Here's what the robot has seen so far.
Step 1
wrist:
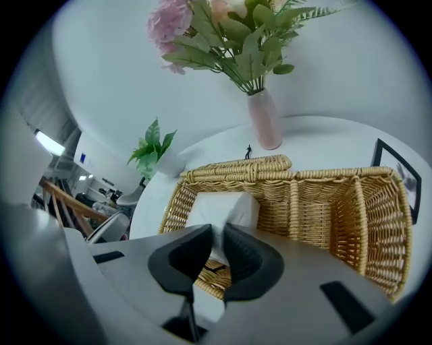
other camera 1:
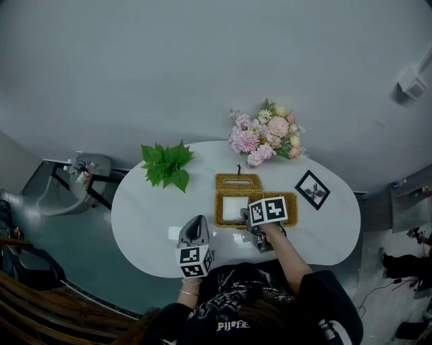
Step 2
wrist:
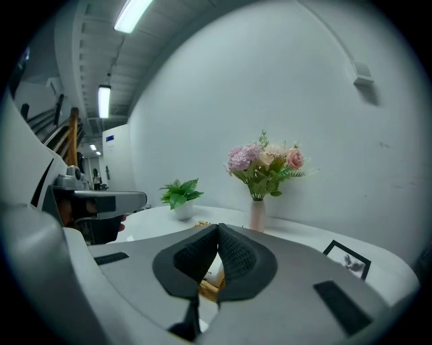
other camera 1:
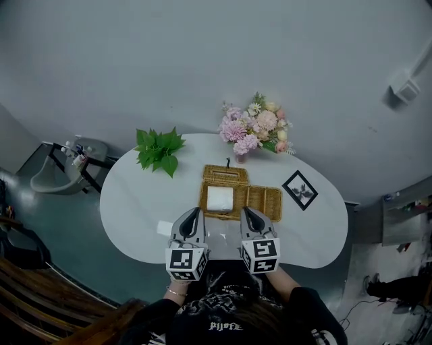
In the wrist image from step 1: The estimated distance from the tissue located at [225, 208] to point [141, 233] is 43 centimeters.
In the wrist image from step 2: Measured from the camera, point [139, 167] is 144 centimeters away.
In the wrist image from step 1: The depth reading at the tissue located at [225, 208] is 11 centimeters.
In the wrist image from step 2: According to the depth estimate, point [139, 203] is 14 centimeters from the camera.
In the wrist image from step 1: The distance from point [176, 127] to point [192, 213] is 43 centimeters.
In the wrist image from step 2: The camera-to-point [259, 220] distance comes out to 31 centimeters.
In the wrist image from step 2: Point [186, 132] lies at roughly 63 centimeters from the camera.
